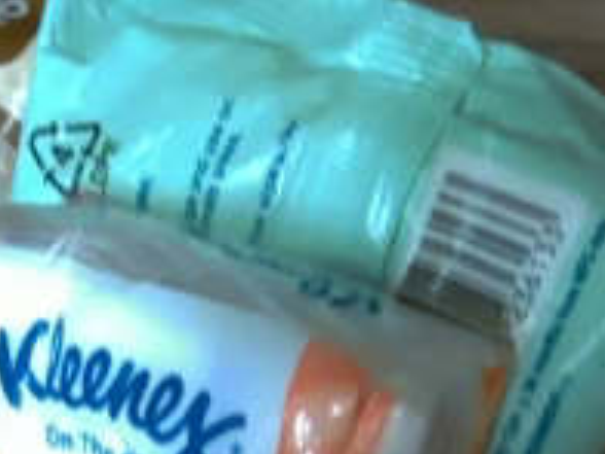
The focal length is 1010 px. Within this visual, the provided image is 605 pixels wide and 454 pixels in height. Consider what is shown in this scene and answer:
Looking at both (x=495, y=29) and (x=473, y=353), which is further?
(x=495, y=29)

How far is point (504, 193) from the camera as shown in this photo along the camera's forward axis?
0.329ft

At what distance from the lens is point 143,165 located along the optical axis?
114 mm

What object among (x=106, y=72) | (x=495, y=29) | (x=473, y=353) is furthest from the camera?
(x=495, y=29)

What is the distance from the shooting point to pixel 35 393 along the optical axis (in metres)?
0.094

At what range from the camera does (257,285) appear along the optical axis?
9.5 cm

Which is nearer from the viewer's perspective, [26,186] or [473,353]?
[473,353]

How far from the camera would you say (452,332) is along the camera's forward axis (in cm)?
9.6

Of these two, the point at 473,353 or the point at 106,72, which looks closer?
the point at 473,353

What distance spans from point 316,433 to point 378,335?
11 millimetres

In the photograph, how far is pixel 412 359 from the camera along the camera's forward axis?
0.285 ft

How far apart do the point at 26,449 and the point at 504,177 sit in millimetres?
54

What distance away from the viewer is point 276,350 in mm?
86

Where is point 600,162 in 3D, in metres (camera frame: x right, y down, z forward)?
(0.030, -0.006, 0.101)

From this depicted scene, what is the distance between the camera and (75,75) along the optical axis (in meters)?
0.118

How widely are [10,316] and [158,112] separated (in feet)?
0.100

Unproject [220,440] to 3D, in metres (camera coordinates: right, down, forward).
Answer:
(-0.007, 0.019, 0.086)

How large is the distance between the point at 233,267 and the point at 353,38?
0.031m

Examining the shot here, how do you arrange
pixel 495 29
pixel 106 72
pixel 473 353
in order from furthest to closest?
pixel 495 29, pixel 106 72, pixel 473 353

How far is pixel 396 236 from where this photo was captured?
103 millimetres

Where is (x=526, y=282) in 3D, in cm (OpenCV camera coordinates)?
(2.2, 0.6, 9.8)

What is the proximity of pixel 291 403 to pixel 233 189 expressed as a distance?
32 millimetres
